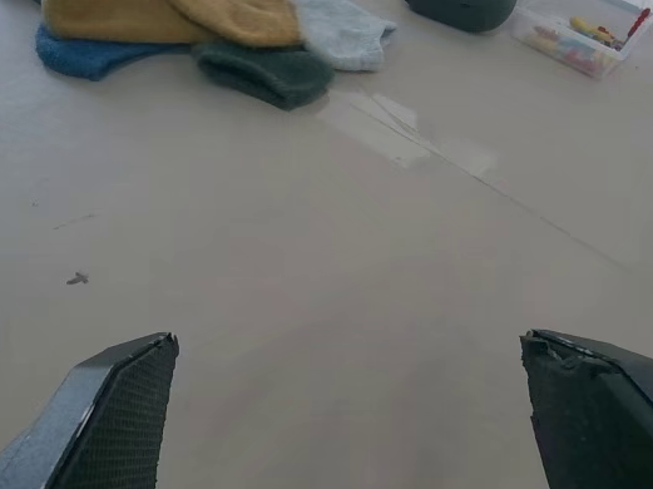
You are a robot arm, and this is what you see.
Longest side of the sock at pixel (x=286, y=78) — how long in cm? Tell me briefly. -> It comes to about 8.3 centimetres.
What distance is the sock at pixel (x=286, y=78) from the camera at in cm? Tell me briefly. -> The camera is 31.4 centimetres from the sock at pixel (x=286, y=78).
